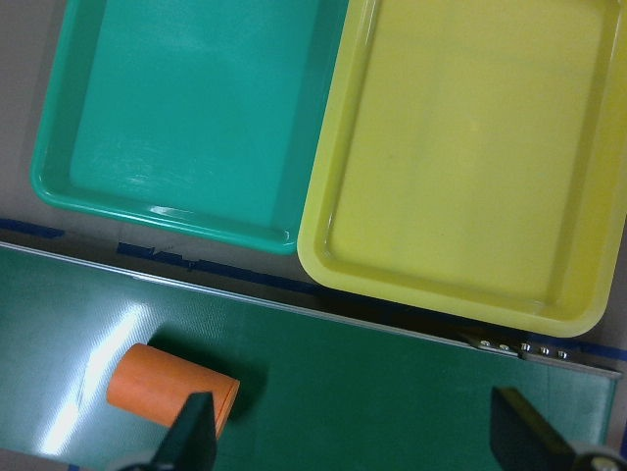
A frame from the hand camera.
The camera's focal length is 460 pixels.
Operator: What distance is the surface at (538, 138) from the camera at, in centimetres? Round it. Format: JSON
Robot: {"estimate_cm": 40}
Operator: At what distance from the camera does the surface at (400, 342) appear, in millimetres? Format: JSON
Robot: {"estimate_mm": 335}
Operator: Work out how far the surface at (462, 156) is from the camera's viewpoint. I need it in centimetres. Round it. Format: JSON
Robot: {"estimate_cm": 40}
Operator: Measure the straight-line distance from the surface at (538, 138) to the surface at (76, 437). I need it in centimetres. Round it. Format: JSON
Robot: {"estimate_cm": 45}
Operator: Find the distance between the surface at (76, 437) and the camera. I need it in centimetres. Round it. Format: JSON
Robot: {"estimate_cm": 34}
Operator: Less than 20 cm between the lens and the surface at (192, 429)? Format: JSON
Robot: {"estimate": true}
